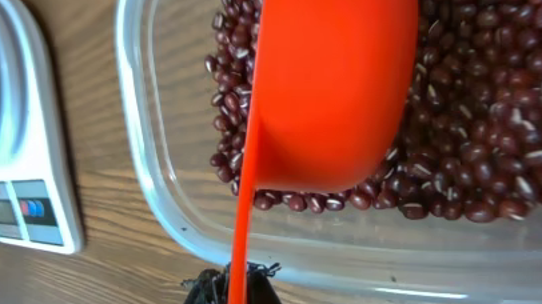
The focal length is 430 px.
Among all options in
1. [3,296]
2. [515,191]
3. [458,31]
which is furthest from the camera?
[3,296]

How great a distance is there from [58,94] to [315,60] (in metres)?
0.295

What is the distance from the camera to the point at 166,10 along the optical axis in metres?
0.244

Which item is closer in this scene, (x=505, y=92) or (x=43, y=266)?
(x=505, y=92)

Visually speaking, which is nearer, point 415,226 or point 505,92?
point 505,92

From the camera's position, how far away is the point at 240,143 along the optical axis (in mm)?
170

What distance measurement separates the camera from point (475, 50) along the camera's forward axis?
0.136 metres

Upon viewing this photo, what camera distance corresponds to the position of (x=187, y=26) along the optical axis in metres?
0.237

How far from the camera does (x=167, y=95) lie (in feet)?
0.834

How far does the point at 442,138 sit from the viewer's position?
13.3 centimetres

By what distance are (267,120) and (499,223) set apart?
0.110 metres

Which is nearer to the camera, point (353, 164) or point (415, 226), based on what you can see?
point (353, 164)

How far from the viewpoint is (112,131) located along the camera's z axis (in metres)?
0.293

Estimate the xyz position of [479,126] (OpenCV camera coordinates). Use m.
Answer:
(0.059, -0.008, 0.127)

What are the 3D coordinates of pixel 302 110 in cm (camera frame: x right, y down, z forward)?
(0.7, -0.9, 9.5)

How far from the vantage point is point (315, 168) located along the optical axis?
103 millimetres

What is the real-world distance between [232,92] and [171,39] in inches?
3.71

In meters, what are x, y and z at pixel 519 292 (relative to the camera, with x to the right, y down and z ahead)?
(0.088, 0.050, 0.160)

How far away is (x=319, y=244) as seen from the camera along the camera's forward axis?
20.6 cm

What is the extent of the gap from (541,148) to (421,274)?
8.3 centimetres

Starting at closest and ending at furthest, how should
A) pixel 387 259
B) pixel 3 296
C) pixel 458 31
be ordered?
pixel 458 31, pixel 387 259, pixel 3 296

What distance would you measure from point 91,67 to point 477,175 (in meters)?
0.262

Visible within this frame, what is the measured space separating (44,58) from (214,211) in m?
0.186
